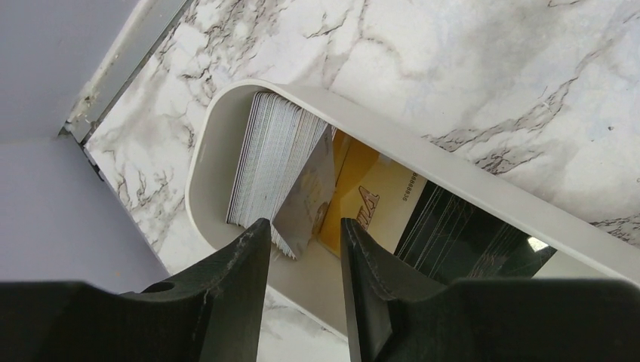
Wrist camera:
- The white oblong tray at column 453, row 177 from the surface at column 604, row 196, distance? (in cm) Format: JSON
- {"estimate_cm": 10.5}
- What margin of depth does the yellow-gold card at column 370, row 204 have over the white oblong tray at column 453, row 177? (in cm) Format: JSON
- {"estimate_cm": 6.5}
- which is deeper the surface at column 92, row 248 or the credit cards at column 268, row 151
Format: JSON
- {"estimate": "surface at column 92, row 248"}
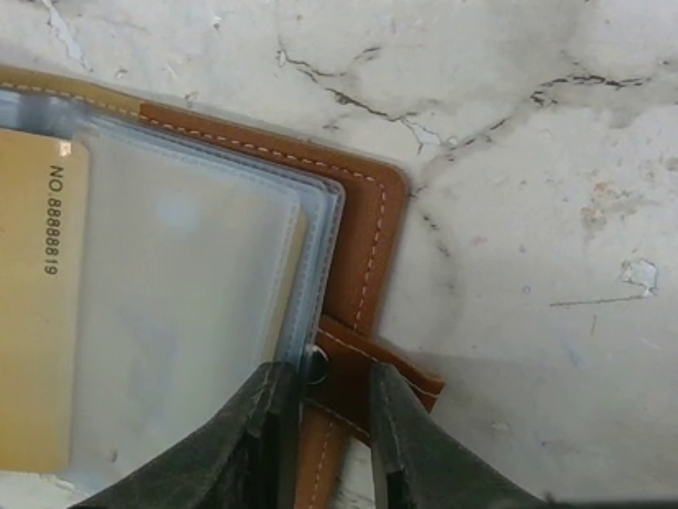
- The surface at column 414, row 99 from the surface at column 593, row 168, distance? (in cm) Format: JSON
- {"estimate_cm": 3.6}
